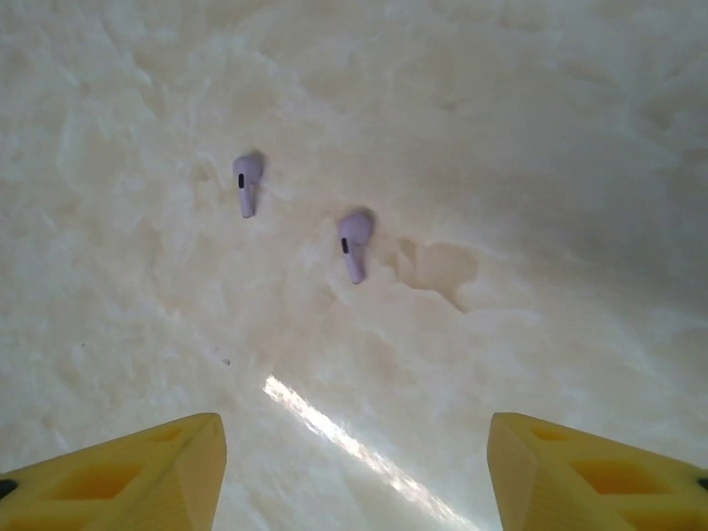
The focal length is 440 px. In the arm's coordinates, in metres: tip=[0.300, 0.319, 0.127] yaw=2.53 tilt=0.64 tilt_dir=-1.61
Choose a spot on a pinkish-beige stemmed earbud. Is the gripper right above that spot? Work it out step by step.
Pinkish-beige stemmed earbud: pixel (355, 229)
Spot straight below the gripper: (449, 364)
Offset right in the picture ≈ -0.043 m
Offset up in the picture ≈ 0.064 m
Picture right, in the arm's axes = (cos(yaw), sin(yaw)) = (cos(2.53), sin(2.53)) = (-0.819, 0.574)
Picture up, in the arm's axes = (-sin(yaw), cos(yaw)) = (-0.574, -0.819)
Move = offset right * picture right + offset up * picture up = -0.043 * (-0.819, 0.574) + 0.064 * (-0.574, -0.819) = (-0.002, -0.077) m
New position = tip + move = (0.300, 0.319) + (-0.002, -0.077) = (0.298, 0.242) m
Length of the move = sqrt((-0.002)^2 + (-0.077)^2) = 0.077 m
Lined up (within 0.02 m)? 0.077 >= 0.02, so no
